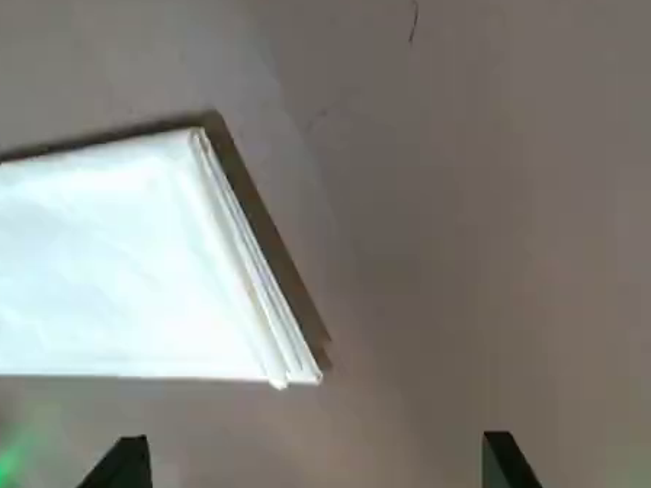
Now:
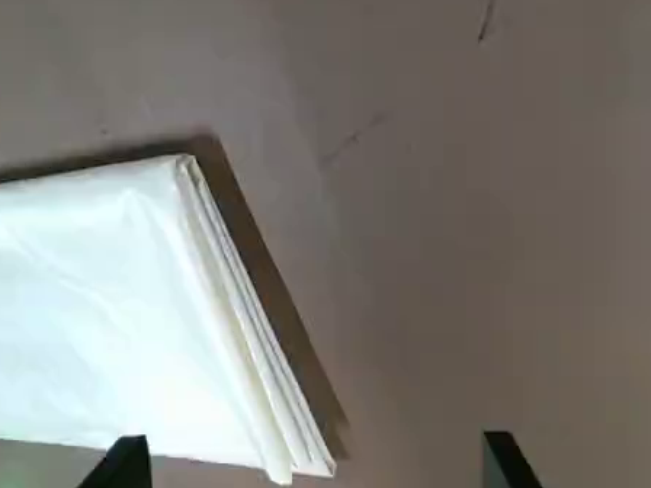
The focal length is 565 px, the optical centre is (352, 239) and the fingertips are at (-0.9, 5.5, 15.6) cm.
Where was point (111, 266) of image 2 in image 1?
[136, 221]
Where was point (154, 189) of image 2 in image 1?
[174, 157]
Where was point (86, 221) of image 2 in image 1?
[115, 185]
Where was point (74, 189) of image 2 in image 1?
[105, 158]
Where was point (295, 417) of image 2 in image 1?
[289, 335]
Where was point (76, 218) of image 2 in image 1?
[106, 182]
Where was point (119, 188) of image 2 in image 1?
[144, 156]
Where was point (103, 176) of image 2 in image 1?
[130, 147]
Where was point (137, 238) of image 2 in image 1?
[158, 198]
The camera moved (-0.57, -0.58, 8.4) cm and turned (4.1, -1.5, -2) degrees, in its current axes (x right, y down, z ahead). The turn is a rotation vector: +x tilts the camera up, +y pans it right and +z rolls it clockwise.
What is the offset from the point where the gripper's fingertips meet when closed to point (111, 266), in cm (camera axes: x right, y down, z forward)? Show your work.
Same point in image 1: (136, 221)
Lens distortion: small
Corrected for the turn = (136, 221) rotated by (-4.1, 1.5, 2) degrees = (153, 254)
Parallax in x = 153 − 111 = 42 px
Pixels from centre = 153 − 352 = -199 px
Depth = (focal length × move right − pixels from centre × move ahead) / parallax = (565 × (-0.57) − (-199) × 8.4) / 42 = (-322.05 − (-1671.6)) / 42 = 1349.55 / 42 = 32.1 cm
Right of the camera = (x − centre x) × depth / focal length = (111 − 352) × 32.1 / 565 = -13.7 cm
Down from the camera = (y − centre y) × depth / focal length = (266 − 239) × 32.1 / 565 = 1.5 cm
From the fingertips = (right, down, depth) − fingertips = (-13.7, 1.5, 32.1) − (-0.9, 5.5, 15.6) = (-12.8, -4.0, 16.5) cm
If I closed now, would that point be between the fingertips? no
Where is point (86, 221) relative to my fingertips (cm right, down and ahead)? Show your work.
Same point in image 1: (115, 185)
Lens distortion: small
Corrected for the turn = (115, 185) rotated by (-4.1, 1.5, 2) degrees = (135, 218)
Parallax in x = 135 − 86 = 49 px
Pixels from centre = 135 − 352 = -217 px
Depth = (focal length × move right − pixels from centre × move ahead) / parallax = (565 × (-0.57) − (-217) × 8.4) / 49 = (-322.05 − (-1822.8)) / 49 = 1500.75 / 49 = 30.6 cm
Right of the camera = (x − centre x) × depth / focal length = (86 − 352) × 30.6 / 565 = -14.4 cm
Down from the camera = (y − centre y) × depth / focal length = (221 − 239) × 30.6 / 565 = -1.0 cm
From the fingertips = (right, down, depth) − fingertips = (-14.4, -1.0, 30.6) − (-0.9, 5.5, 15.6) = (-13.5, -6.5, 15.0) cm
If I closed now, would that point be between the fingertips? no
